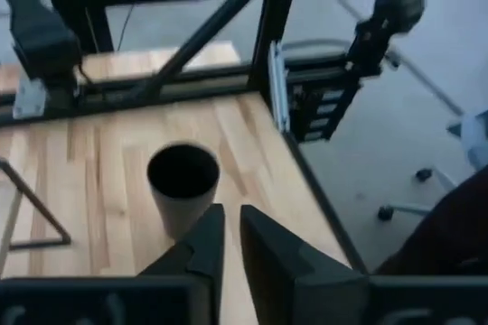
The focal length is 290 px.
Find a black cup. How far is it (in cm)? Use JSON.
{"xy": [182, 167], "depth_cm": 34.9}
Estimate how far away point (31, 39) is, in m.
0.392
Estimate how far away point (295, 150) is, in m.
0.505
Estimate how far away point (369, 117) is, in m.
1.691
